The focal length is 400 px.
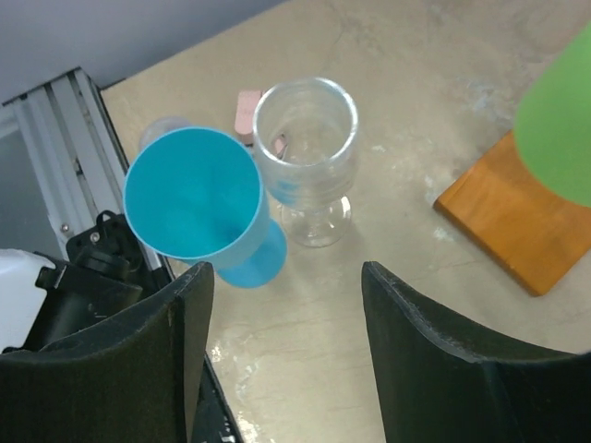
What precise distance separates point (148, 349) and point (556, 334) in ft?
1.235

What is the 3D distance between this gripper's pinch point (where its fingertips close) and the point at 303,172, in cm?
8.7

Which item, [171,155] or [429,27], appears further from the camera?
[429,27]

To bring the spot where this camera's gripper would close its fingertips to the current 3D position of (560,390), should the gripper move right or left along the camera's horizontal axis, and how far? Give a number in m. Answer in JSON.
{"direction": "right", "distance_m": 0.033}

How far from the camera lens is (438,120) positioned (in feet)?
1.349

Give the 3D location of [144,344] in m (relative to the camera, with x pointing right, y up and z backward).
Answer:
(-0.030, -0.025, -0.079)

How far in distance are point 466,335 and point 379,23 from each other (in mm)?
448

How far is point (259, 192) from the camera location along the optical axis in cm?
22.8

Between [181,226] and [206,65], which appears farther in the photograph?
[206,65]

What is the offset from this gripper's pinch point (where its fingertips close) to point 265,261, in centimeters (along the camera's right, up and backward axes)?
(-2.6, -2.1, -23.5)

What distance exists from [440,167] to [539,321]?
0.165m

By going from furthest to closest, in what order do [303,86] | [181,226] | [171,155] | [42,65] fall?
[42,65] > [181,226] > [171,155] > [303,86]

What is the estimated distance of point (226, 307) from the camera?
37.8cm

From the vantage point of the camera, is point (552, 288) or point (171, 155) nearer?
point (171, 155)

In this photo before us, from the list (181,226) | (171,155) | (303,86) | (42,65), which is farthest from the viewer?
(42,65)

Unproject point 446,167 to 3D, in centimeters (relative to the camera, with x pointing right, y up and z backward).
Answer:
(14.9, 5.3, -39.7)

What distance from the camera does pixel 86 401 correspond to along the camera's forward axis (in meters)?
0.056

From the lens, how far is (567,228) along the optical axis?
13.81 inches

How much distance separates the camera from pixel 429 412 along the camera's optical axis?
7.7 cm

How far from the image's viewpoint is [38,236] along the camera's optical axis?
1.366 ft

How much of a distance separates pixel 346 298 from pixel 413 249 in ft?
0.255

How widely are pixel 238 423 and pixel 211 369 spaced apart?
2.06 inches

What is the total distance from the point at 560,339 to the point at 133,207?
361 mm

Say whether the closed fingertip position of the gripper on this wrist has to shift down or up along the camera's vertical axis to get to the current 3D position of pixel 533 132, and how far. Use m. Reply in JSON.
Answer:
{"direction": "up", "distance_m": 0.060}

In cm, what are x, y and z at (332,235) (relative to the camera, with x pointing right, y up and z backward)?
(3.6, -1.4, -38.8)

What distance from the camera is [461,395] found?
63 millimetres

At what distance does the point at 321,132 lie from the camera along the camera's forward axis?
10.14 inches
